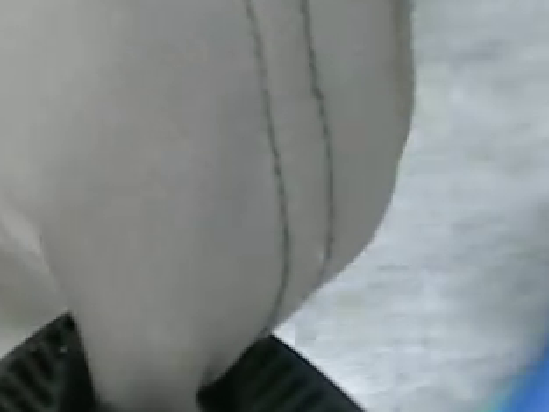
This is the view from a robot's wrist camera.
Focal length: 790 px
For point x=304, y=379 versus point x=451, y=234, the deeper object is point x=451, y=234.
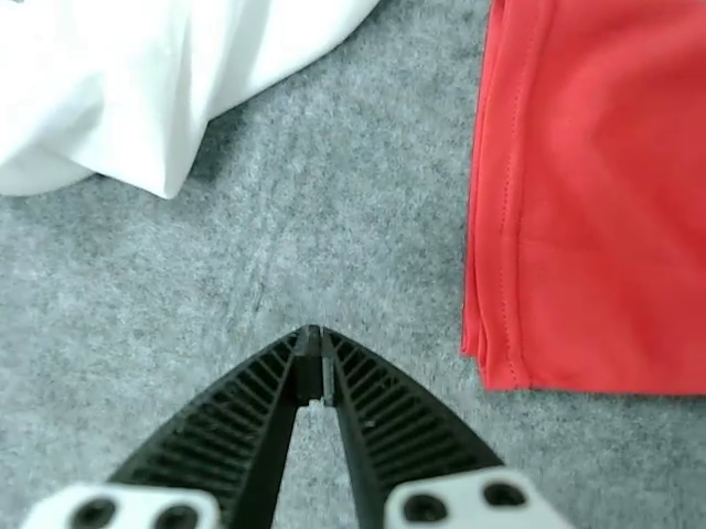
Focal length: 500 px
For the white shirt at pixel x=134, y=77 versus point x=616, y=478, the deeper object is point x=616, y=478.
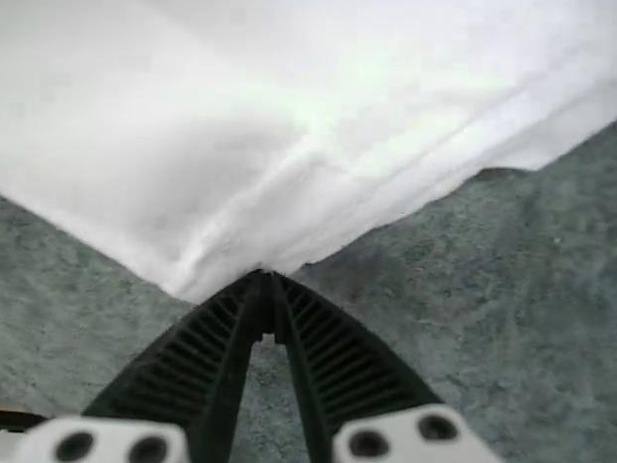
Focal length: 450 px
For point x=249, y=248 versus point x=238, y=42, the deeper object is point x=249, y=248.
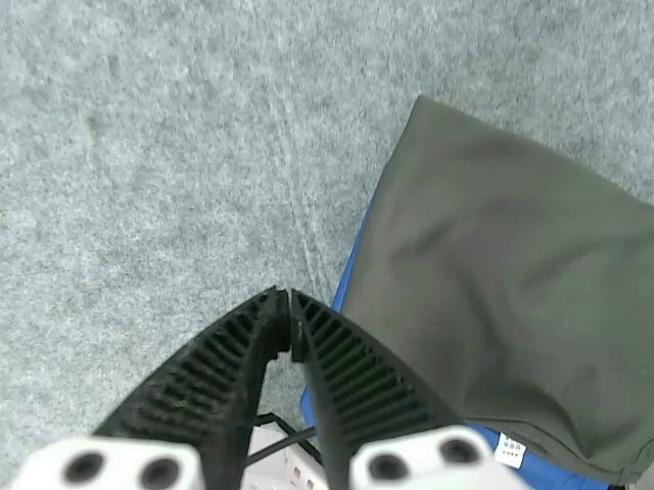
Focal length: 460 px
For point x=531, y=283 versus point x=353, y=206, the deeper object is point x=353, y=206.
